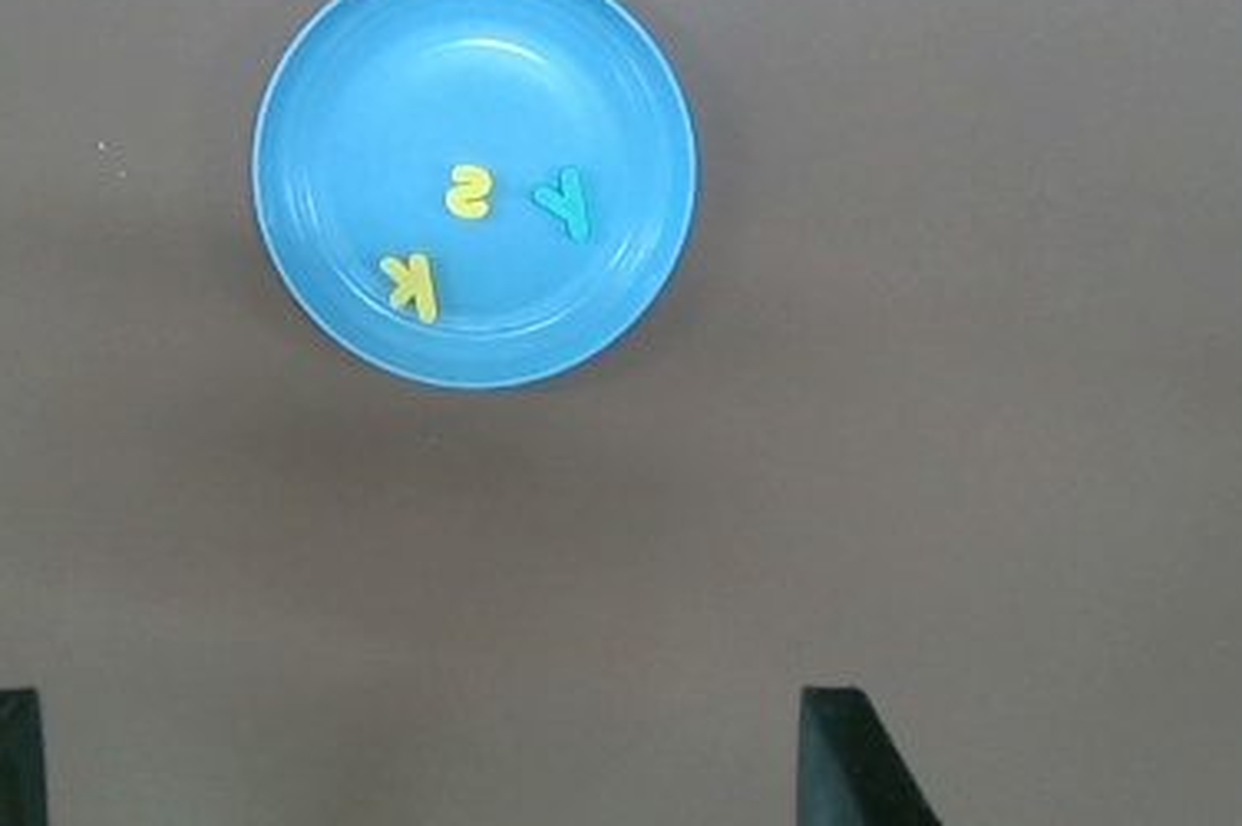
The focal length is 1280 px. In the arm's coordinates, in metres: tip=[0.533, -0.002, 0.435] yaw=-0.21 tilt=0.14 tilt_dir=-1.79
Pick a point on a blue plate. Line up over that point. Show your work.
Blue plate: at (477, 133)
Spot straight below the gripper: (482, 157)
Error right in the image ≈ -0.002 m
Error up in the image ≈ 0.011 m
Image right, in the arm's axes = (cos(yaw), sin(yaw)) = (cos(-0.21), sin(-0.21)) = (0.978, -0.208)
Image up, in the arm's axes = (-sin(yaw), cos(yaw)) = (0.208, 0.978)
Move = error right × image right + error up × image up = -0.002 × (0.978, -0.208) + 0.011 × (0.208, 0.978) = (0.000, 0.011) m
Goal = tip + move = (0.533, -0.002) + (0.000, 0.011) = (0.533, 0.009) m
Distance to move = √(0.000² + 0.011²) = 0.011 m
Lined up to begin with (within 0.02 m)? 0.011 < 0.02, so yes
